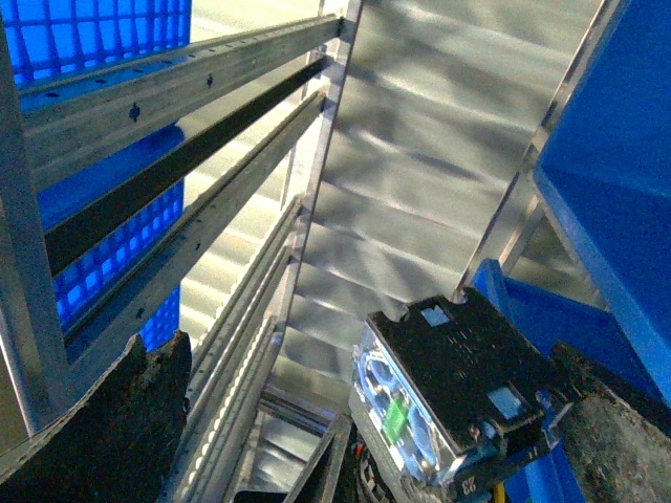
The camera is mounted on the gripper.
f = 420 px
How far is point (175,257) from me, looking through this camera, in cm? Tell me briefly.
Along the camera's viewing axis, point (175,257) is 36.2 centimeters out.

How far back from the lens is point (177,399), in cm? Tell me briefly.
The range from the camera to point (177,399) is 8.7 centimeters.

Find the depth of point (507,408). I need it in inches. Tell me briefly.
Seen from the camera, point (507,408) lies at a depth of 3.4 inches.

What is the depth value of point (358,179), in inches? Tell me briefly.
The camera sees point (358,179) at a depth of 39.3 inches.

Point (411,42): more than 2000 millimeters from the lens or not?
No

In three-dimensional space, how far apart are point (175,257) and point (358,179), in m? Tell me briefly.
A straight line from point (175,257) to point (358,179) would be 0.689 meters long.

